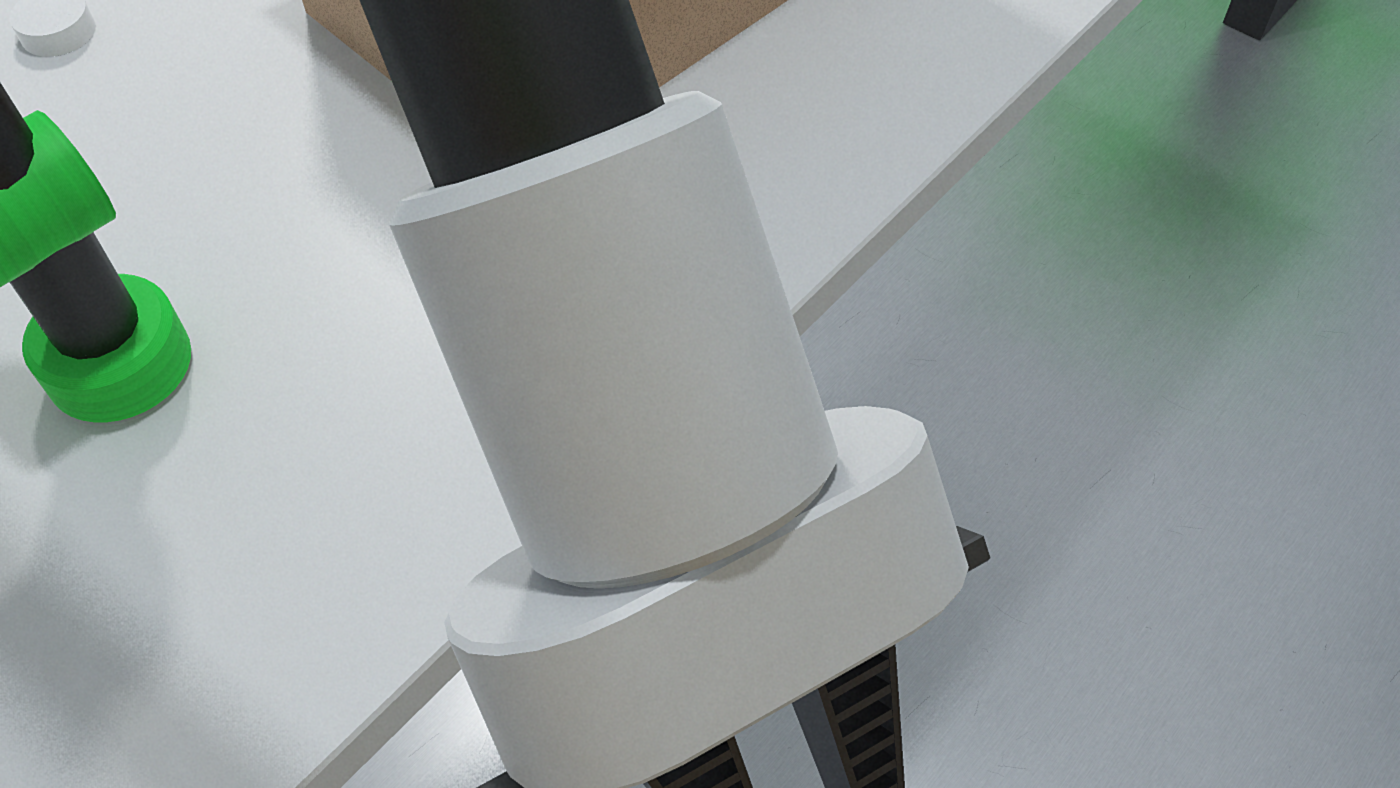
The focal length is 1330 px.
the cap at pixel (52, 25) / the spot at (1224, 369) distance: 1402mm
straight-line distance the spot at (885, 110) to the spot at (1069, 392): 1005mm
the spot at (168, 339) z distance from camera: 627mm
camera range to the cap at pixel (52, 25): 776mm
distant one of the spot at (1069, 392), the spot at (938, 585): the spot at (1069, 392)
direct distance the spot at (870, 532)–the spot at (938, 585): 19mm
